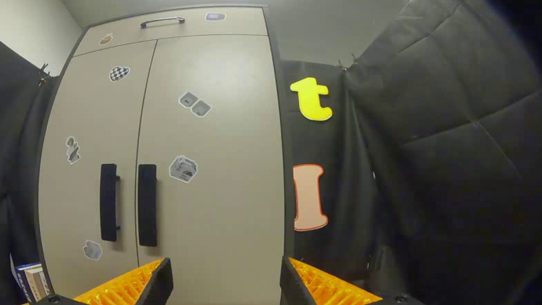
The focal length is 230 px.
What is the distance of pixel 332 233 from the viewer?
922 millimetres

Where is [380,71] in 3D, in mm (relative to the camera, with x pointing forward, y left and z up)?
(750, -446, 360)

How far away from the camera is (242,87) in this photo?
0.394 m

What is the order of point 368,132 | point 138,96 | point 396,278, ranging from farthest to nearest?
point 368,132
point 396,278
point 138,96

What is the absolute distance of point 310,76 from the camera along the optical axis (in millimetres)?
1195

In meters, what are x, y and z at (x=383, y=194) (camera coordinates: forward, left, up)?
(0.749, -0.430, -0.166)

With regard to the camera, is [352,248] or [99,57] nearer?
[99,57]

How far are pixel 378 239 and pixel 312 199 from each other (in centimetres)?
36.7

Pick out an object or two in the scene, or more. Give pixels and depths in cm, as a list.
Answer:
- cabinet (161, 191): 32.3 cm

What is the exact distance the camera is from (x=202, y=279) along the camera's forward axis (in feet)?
0.974

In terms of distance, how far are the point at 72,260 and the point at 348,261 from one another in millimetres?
1025

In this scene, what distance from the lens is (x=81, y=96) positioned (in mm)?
343

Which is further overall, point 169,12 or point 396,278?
point 396,278

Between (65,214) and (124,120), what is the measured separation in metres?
0.251

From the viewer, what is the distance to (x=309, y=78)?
1.180m

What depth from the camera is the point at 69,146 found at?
0.310 m

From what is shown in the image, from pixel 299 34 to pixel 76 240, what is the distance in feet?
5.472

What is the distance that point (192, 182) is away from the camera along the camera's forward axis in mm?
335
